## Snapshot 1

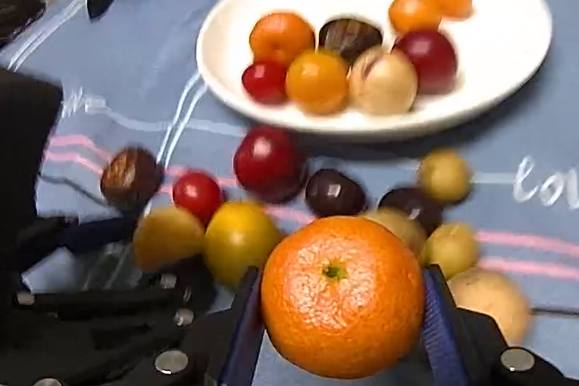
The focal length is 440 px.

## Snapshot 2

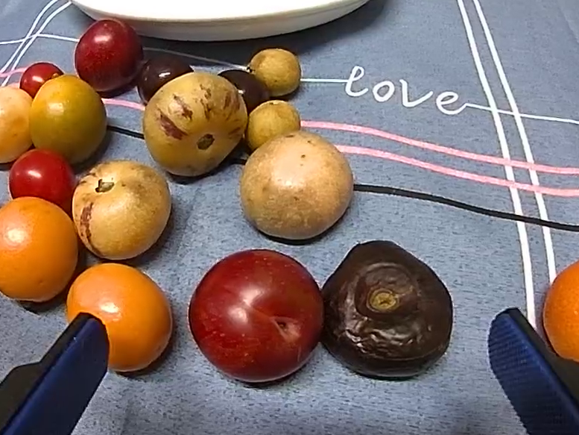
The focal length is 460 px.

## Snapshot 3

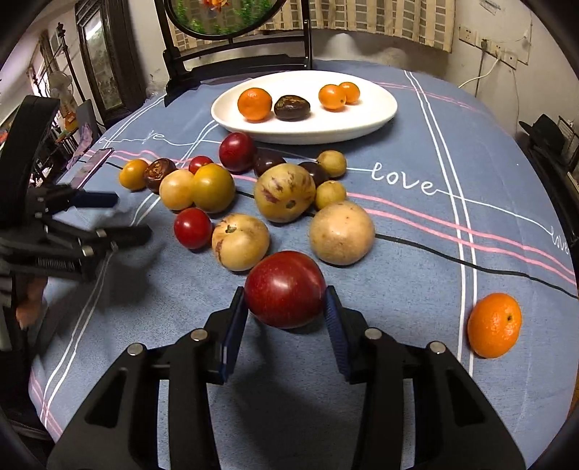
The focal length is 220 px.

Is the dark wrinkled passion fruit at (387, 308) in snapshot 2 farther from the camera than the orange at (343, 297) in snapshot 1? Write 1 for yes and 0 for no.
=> 1
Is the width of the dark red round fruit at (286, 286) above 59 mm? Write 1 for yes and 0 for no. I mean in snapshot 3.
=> 0
